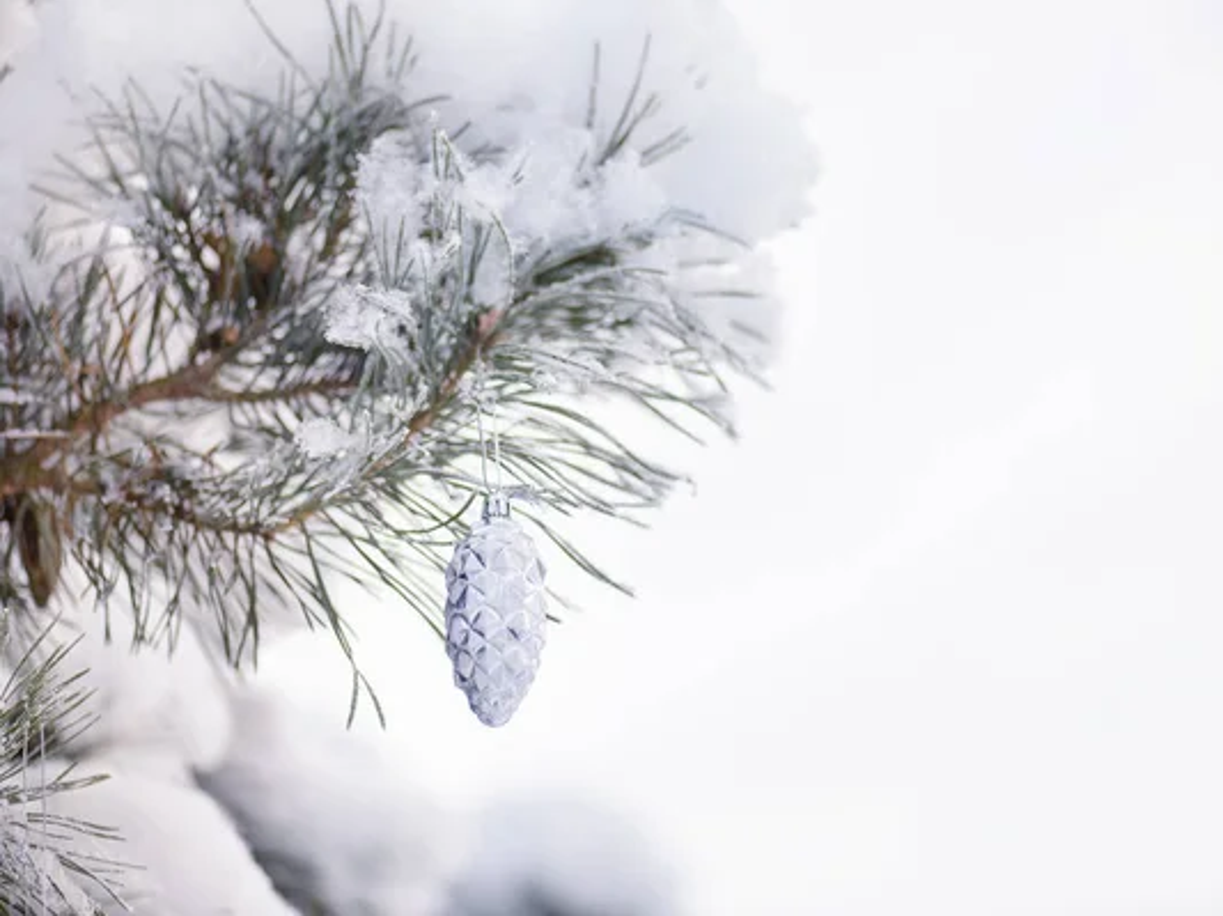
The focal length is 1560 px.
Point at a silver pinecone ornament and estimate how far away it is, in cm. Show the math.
Location: (494, 614)
Edge pixels: (494, 726), (499, 492)
Size in pixels = √((499 − 494)² + (726 − 492)²) = 234 px
Actual size ≈ 9.0 cm
Distance from the camera = focal length × actual size ÷ size in pixels = 1560 × 9.0 ÷ 234 = 60.0 cm
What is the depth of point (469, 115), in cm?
82.0
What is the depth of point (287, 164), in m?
0.836
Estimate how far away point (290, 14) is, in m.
0.827
